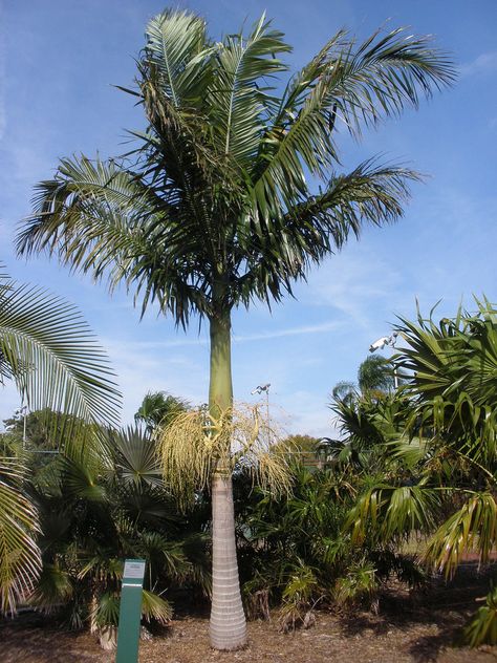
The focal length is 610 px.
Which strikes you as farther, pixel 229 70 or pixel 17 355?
pixel 229 70

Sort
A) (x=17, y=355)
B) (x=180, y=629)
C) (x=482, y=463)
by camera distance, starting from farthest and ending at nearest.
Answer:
(x=180, y=629) > (x=482, y=463) > (x=17, y=355)

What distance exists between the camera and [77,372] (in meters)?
5.01

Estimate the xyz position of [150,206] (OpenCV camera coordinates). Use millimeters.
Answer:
(-1288, -1646, 8016)

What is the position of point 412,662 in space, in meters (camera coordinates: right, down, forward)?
(1.75, 3.52, 6.49)

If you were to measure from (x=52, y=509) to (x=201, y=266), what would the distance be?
368cm

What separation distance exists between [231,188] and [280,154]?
0.77 m

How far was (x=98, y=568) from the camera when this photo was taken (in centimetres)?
743

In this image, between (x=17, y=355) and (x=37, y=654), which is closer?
(x=17, y=355)

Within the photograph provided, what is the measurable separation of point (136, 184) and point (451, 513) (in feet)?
18.4

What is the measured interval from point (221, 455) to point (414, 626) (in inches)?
132

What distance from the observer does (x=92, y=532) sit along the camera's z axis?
26.5 ft

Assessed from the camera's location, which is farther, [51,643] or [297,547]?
[297,547]

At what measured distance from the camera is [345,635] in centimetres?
762

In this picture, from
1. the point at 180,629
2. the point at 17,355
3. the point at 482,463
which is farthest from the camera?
the point at 180,629

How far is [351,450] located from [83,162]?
18.7 feet

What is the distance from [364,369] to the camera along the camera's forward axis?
31297 millimetres

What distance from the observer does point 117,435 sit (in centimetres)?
807

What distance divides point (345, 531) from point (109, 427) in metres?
3.40

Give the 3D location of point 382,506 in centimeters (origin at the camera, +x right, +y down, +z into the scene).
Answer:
(148, 193, 674)

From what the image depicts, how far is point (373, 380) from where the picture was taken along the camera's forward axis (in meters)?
30.3

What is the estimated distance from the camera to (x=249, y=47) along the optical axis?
773 cm

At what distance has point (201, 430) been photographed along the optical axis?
7336 mm
